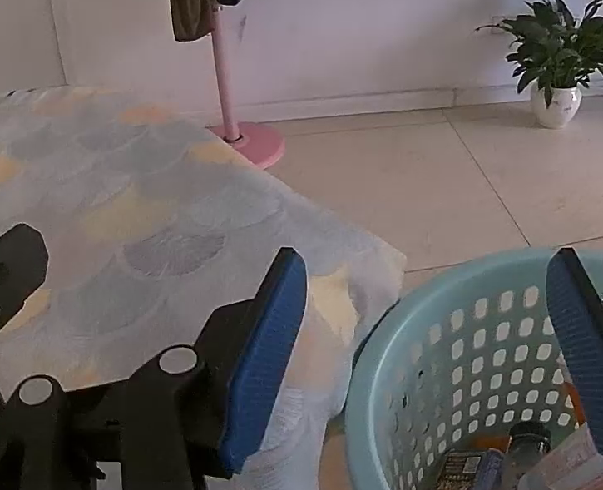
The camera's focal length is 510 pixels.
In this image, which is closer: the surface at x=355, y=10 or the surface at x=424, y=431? the surface at x=424, y=431
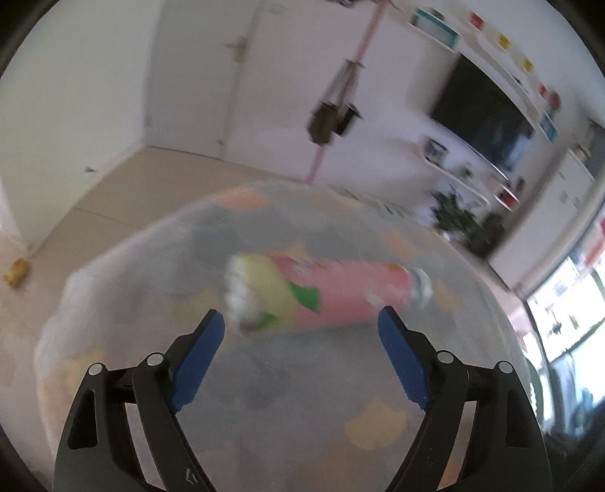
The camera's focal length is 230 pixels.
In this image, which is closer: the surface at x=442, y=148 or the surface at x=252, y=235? the surface at x=252, y=235
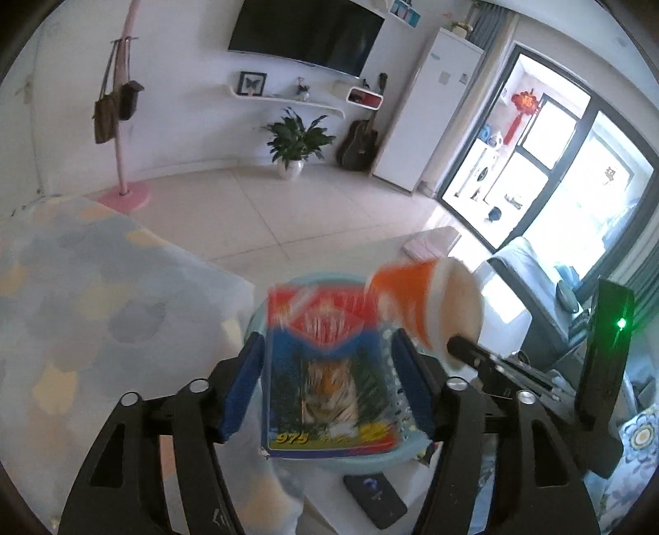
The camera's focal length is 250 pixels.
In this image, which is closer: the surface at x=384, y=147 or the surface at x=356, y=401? the surface at x=356, y=401
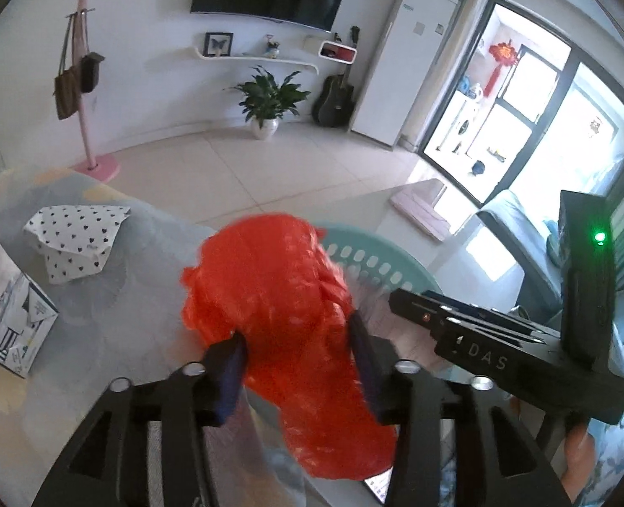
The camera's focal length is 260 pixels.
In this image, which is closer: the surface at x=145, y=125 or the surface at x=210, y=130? the surface at x=145, y=125
